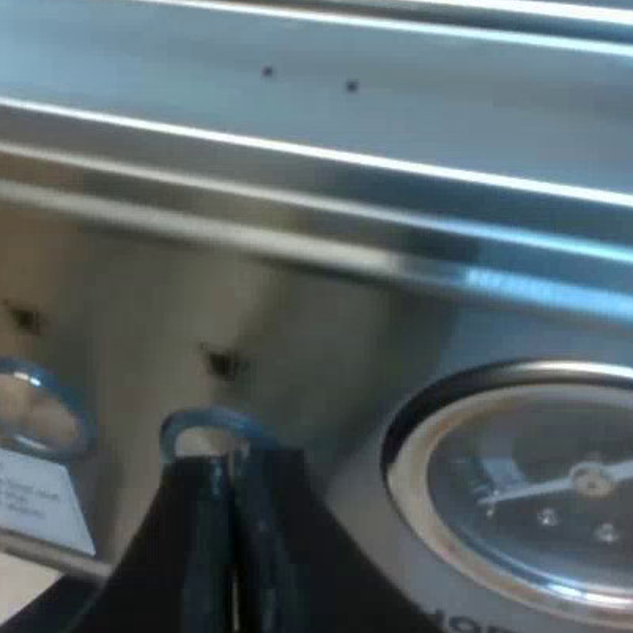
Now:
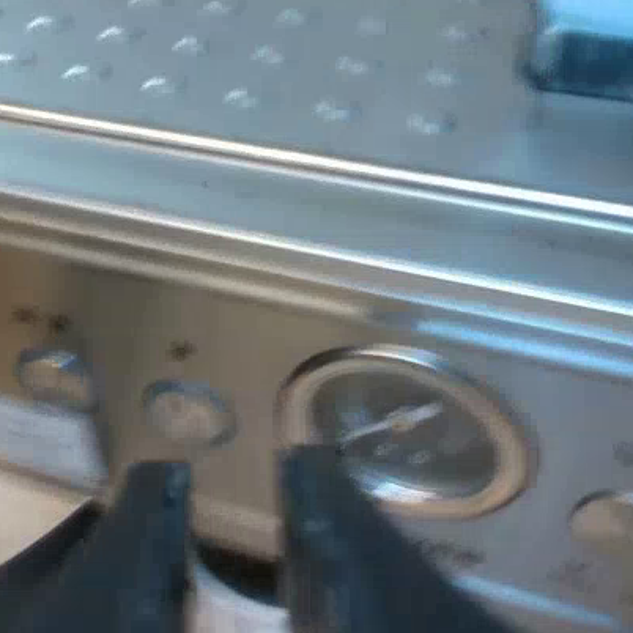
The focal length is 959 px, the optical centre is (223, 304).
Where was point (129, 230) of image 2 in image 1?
[138, 155]
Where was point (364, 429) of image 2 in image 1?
[529, 487]
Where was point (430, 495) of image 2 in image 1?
[621, 598]
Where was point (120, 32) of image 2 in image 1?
out of view
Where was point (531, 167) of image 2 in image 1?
out of view
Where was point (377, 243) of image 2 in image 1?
[587, 165]
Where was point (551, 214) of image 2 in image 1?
out of view
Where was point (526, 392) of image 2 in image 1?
out of view
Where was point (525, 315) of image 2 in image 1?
out of view
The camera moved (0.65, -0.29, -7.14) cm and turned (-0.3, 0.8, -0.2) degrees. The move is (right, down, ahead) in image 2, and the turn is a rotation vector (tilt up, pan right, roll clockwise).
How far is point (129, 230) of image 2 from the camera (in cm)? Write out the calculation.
In image 1: (138, 155)
Lens distortion: small
With the camera's turn undone = (138, 155) rotated by (0.3, -0.8, 0.2) degrees = (125, 149)
Disparity in y = 149 - 230 = -81 px
Pixels from centre = 149 - 304 = -155 px
Depth = (focal length * move down - pixels from centre * move ahead) / disparity = (959 * (-0.29) - (-155) * (-7.14)) / (-81) = (-278.11 - 1106.7) / (-81) = -1384.81 / (-81) = 17.1 cm
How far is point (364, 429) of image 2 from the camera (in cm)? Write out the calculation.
In image 1: (529, 487)
Lens distortion: small
With the camera's turn undone = (529, 487) rotated by (0.3, -0.8, 0.2) degrees = (513, 482)
Disparity in x = 513 - 364 = 149 px
Pixels from centre = 513 - 223 = 290 px
Depth = (focal length * move right - pixels from centre * move ahead) / disparity = (959 * 0.65 - 290 * (-7.14)) / 149 = (623.35 - (-2070.6)) / 149 = 2693.95 / 149 = 18.1 cm
